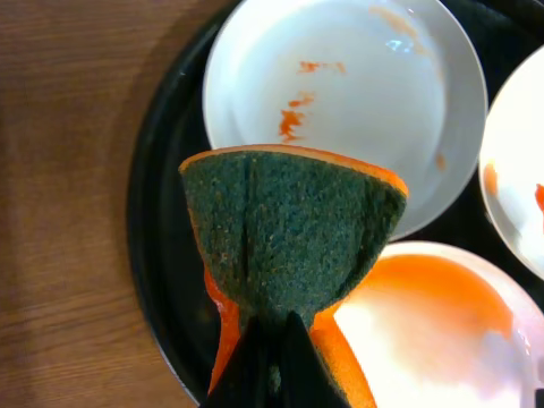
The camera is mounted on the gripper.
Q1. If I'm looking through this camera, how far away is point (162, 153)? Use a full sentence.
A1. The distance between the lens and point (162, 153) is 0.242 m.

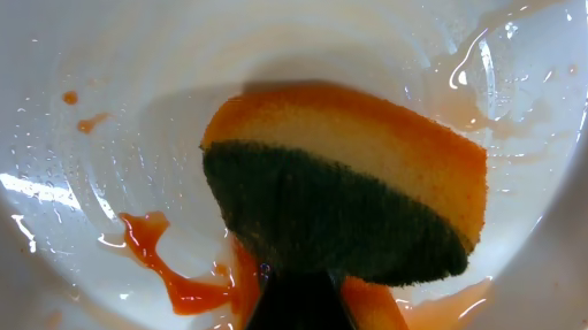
Q2. If I'm looking through this camera, how far away is point (76, 158)? Use a full sentence.
A2. The distance between the lens and point (76, 158) is 0.098 m.

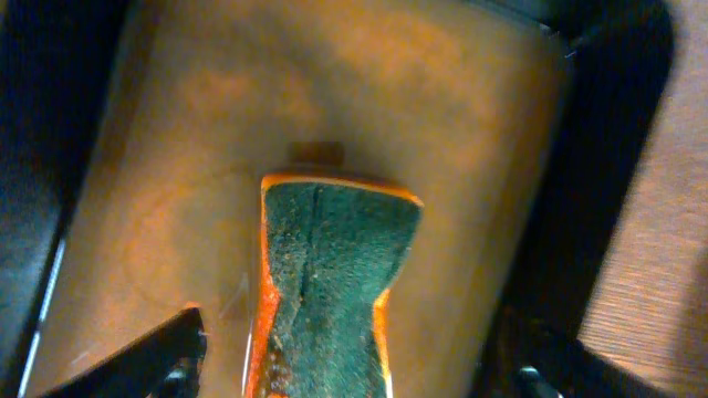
Q3. If I'm looking through this camera, how far away is point (55, 349)? Use a full sentence.
A3. The distance between the lens and point (55, 349) is 0.134 m.

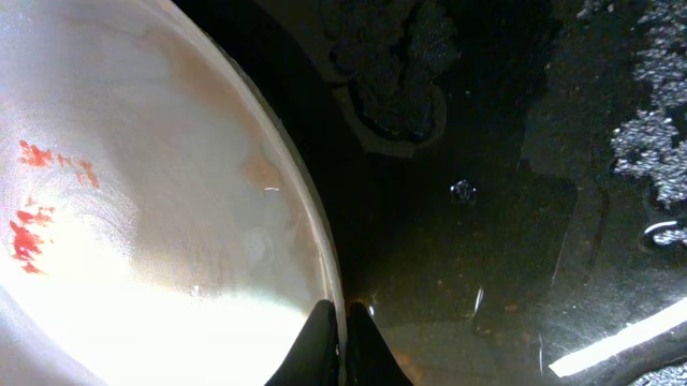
Q4. If I'm looking through this camera, how far away is point (22, 114)? Use a full sentence.
A4. The distance between the lens and point (22, 114) is 0.110 m.

